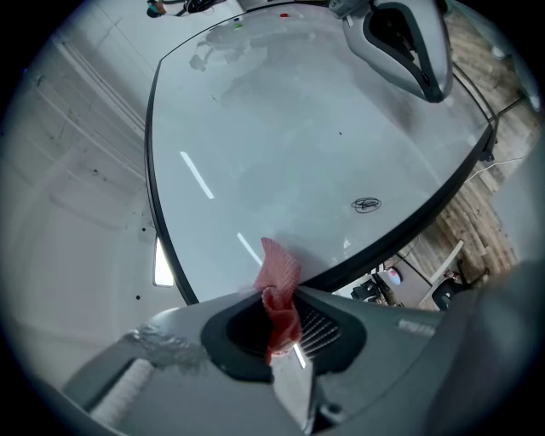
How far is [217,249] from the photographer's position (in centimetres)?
11.6

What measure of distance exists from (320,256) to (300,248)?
20mm

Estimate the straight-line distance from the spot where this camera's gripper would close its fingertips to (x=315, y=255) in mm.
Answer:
35

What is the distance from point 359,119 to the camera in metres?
0.108

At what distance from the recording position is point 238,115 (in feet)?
0.414

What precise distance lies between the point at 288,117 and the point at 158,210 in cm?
19.3

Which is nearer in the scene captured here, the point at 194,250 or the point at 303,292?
the point at 303,292

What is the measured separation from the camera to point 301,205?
0.114 meters

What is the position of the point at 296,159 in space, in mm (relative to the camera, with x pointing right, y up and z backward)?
(20, 59, -116)

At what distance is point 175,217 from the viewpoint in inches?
4.97

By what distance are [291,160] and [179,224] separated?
0.139m

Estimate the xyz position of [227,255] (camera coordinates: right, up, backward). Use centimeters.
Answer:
(-4.5, -3.2, -11.4)

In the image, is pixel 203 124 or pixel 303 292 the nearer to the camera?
pixel 303 292

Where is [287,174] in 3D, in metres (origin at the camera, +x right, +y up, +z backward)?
(0.011, 0.043, -0.117)

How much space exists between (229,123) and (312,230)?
0.153 m

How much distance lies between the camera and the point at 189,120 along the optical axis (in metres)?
0.130

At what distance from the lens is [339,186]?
110mm

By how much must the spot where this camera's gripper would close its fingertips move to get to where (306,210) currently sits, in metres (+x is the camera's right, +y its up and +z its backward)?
(0.020, 0.062, -0.004)

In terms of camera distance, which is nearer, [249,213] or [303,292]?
[303,292]

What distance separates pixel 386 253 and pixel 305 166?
11.8 cm

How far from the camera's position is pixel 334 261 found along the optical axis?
0.109m

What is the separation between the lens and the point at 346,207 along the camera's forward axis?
0.109 metres

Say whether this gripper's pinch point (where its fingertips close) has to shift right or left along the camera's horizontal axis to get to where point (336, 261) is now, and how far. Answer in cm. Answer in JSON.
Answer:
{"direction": "right", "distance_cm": 4.8}

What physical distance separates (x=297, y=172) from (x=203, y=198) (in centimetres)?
9.8
